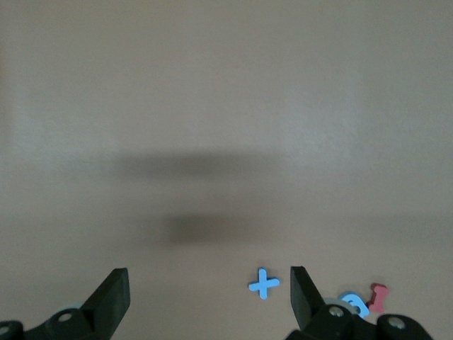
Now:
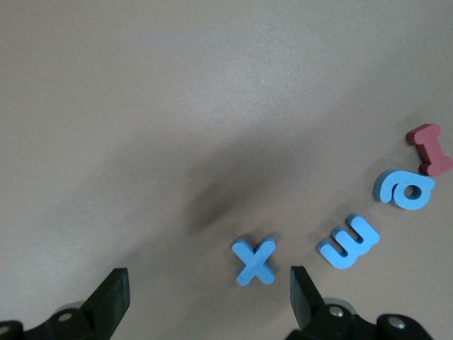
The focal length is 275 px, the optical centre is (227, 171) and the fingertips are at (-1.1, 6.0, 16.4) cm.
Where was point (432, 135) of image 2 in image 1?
[383, 293]
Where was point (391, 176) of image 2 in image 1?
[352, 295]
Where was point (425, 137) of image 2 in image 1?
[379, 291]
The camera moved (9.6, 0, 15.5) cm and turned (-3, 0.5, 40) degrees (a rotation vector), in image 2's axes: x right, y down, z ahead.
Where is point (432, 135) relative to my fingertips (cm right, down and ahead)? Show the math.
In image 1: (383, 293)
Lens distortion: small, but the shift is too small to rely on once the turn is undone
Depth by eye ≈ 17.2 cm
Right of the camera ≈ 13.0 cm
Down from the camera ≈ -2.3 cm
Offset = (right, down, depth) − fingertips = (13.0, -2.3, 17.2) − (-1.1, 6.0, 16.4) = (14.1, -8.3, 0.8) cm
Between the fingers? no
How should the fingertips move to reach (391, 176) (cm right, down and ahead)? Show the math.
In image 1: (352, 295)
Lens distortion: small
Corrected for the turn = (352, 295) rotated by (3, -0.5, -40) degrees = (392, 173)
Disparity in y = 173 − 176 = -3 px, too small to triangulate
Depth by eye ≈ 17.7 cm
Right of the camera = (x − centre x) × depth ÷ focal length = (391 − 227) × 17.7 ÷ 275 = 10.6 cm
Down from the camera = (y − centre y) × depth ÷ focal length = (176 − 171) × 17.7 ÷ 275 = 0.3 cm
Offset = (right, down, depth) − fingertips = (10.6, 0.3, 17.7) − (-1.1, 6.0, 16.4) = (11.7, -5.7, 1.3) cm
Between the fingers? no
